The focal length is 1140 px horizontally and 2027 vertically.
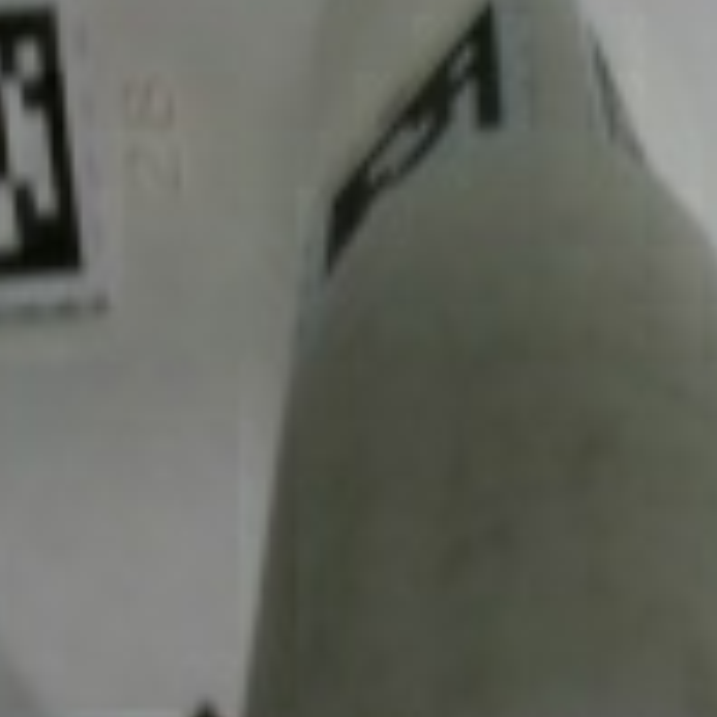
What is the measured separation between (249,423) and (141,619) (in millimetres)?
24

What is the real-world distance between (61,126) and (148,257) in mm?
14

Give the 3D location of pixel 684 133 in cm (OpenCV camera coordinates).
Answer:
(4.2, -1.6, 14.5)

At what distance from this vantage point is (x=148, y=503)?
162mm

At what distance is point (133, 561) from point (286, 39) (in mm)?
48

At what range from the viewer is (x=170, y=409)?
158mm

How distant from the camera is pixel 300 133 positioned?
5.77 inches

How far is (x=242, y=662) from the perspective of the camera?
0.552 ft

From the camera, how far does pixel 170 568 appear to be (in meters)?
0.164

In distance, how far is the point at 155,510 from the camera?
0.162m

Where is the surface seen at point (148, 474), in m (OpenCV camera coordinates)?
(-0.028, 0.009, 0.160)

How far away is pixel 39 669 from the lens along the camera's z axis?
0.553 feet

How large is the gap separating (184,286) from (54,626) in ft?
0.116

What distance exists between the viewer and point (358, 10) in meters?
0.137

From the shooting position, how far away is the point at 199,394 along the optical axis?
157mm

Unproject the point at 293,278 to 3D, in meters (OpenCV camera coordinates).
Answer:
(-0.009, -0.006, 0.152)
